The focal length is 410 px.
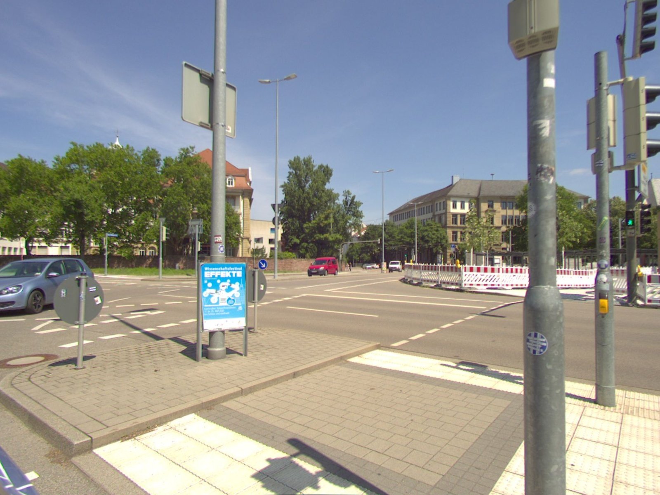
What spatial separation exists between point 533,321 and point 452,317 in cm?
175

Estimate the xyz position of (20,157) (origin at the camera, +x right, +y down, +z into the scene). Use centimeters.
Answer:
(-4407, -1241, 5722)

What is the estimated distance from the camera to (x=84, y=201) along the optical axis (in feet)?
142

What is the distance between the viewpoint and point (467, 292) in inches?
730

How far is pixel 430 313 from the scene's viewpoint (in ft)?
35.6

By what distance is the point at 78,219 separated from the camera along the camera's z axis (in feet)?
148

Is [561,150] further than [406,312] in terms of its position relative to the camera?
No

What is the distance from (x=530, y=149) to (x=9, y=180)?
75.3 m

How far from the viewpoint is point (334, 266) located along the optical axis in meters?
40.0

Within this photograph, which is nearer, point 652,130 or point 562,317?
point 652,130

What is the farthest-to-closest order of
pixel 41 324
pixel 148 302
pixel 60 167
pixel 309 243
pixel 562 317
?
pixel 309 243 → pixel 60 167 → pixel 148 302 → pixel 562 317 → pixel 41 324

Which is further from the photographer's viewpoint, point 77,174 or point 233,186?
point 233,186

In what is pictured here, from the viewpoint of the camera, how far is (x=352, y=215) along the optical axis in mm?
80103

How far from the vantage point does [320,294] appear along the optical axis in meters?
16.2

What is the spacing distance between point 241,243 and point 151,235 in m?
22.4

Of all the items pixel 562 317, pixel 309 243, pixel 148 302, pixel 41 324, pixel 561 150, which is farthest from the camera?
pixel 309 243

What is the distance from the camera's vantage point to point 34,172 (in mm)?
58111

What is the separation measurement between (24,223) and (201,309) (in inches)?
2524

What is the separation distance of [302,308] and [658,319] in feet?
28.2

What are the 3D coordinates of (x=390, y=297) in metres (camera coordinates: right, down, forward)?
(2.14, 1.75, 14.82)

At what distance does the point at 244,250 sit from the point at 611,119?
77448 mm

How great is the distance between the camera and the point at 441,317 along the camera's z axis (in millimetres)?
10164

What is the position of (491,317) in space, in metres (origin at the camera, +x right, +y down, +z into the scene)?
(3.91, 1.64, 10.11)
